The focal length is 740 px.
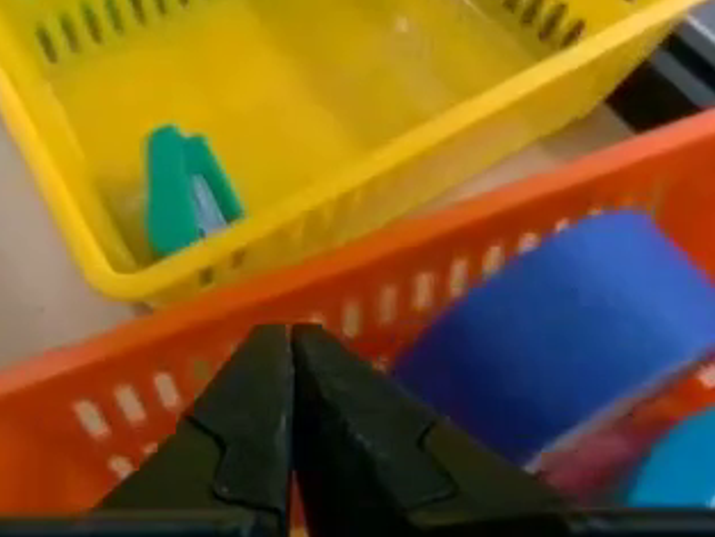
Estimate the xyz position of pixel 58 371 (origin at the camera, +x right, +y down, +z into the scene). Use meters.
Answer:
(-0.047, 0.016, 0.111)

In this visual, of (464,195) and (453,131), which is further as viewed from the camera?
(464,195)

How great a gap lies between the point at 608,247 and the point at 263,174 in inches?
3.87

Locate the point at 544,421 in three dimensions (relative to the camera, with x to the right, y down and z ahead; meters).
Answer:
(0.026, 0.022, 0.114)

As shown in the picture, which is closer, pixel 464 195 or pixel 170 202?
pixel 170 202

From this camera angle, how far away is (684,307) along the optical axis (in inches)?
4.84

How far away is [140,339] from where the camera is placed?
11.5 cm

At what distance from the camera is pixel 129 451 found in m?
0.136

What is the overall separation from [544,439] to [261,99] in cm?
13.1

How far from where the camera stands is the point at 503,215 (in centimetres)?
13.4

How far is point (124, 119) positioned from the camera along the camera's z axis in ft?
0.656

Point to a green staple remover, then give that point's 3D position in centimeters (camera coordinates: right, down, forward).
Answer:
(183,188), at (-4.1, -1.9, 17.2)

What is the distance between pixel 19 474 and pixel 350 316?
0.062 metres

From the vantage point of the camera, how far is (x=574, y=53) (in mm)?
148

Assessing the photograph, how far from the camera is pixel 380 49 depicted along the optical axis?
21.9 centimetres

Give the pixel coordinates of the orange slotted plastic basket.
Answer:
(435, 300)

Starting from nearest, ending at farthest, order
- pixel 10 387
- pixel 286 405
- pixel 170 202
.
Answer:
pixel 286 405, pixel 10 387, pixel 170 202

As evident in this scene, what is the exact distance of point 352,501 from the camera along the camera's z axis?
0.246 ft
